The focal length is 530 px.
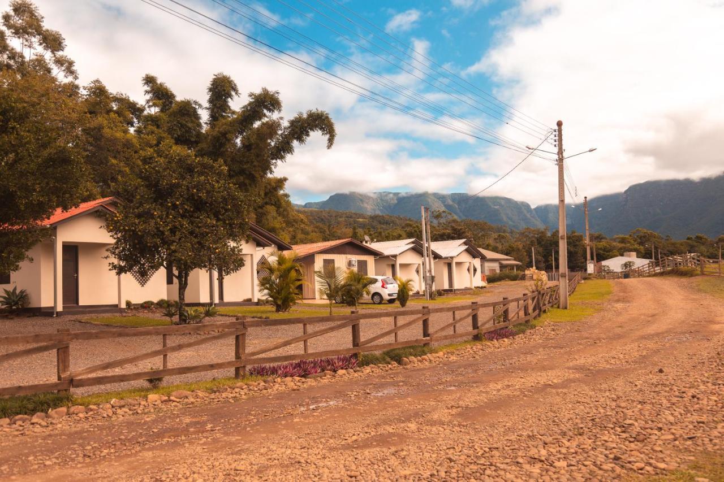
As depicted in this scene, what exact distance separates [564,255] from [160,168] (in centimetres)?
1705

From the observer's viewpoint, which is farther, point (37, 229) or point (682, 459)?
point (37, 229)

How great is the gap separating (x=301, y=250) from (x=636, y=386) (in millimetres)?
25932

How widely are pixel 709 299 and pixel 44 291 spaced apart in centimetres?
2851

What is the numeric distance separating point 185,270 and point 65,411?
26.5ft

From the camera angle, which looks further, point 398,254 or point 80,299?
point 398,254

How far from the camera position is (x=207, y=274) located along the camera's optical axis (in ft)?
74.6

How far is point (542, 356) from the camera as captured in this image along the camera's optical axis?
1170 cm

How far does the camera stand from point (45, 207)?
1292cm

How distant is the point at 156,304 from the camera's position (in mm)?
20703

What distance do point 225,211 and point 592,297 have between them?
2277 centimetres

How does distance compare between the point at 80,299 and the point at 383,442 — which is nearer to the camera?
the point at 383,442

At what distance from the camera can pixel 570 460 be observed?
190 inches

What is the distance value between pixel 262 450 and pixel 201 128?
28.4m

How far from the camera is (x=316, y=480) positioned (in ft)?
15.0

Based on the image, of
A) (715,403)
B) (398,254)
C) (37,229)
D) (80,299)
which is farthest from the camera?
(398,254)

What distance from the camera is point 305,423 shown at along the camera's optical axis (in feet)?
21.1

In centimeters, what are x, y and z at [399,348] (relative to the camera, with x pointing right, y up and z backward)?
(83, -239, -1166)

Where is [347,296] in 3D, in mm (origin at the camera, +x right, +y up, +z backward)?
(-547, -2101, -19953)

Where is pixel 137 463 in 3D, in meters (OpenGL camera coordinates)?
(-2.18, -2.16, -5.11)

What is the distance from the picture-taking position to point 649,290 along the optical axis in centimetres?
3153

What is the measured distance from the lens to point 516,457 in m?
4.96

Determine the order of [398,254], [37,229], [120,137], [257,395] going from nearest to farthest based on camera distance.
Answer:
[257,395] < [37,229] < [120,137] < [398,254]
